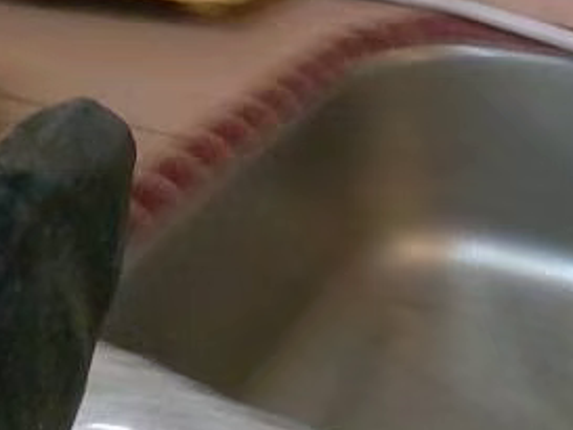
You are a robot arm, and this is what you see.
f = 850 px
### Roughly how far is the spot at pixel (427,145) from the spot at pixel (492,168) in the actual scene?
4.2 centimetres

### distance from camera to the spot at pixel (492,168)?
49.8 centimetres

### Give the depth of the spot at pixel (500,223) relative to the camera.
51.3 centimetres

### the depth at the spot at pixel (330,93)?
44.6 centimetres

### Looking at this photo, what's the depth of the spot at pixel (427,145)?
49.4 centimetres

